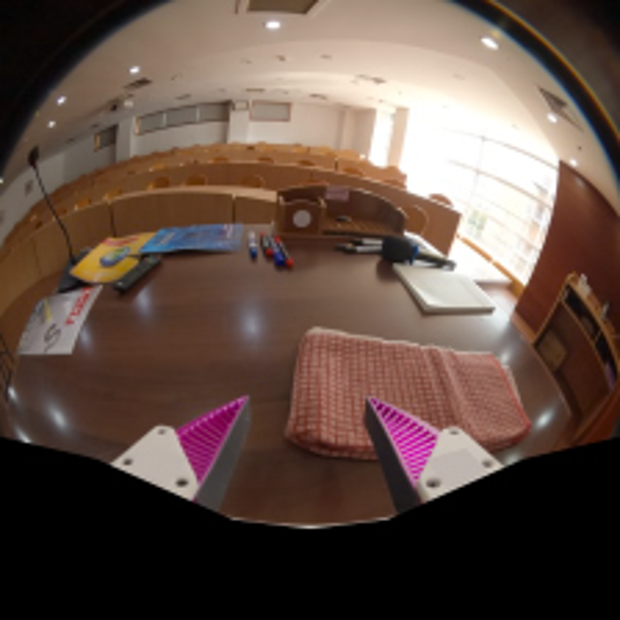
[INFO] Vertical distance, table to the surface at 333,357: 2 cm.
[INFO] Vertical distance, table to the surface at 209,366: 0 cm.
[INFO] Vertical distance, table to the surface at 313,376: 2 cm.
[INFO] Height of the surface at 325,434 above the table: 3 cm.
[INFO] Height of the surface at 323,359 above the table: 2 cm.
